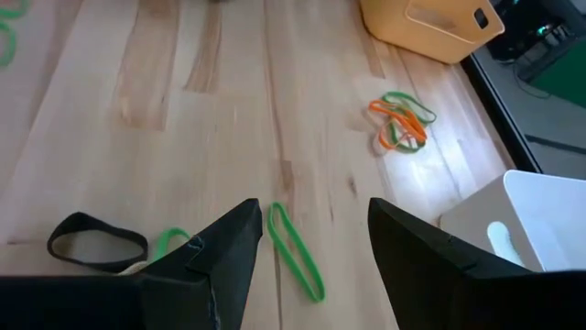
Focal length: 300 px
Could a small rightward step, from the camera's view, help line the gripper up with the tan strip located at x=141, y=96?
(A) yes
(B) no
B
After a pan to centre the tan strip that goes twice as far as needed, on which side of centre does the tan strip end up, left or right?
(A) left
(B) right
B
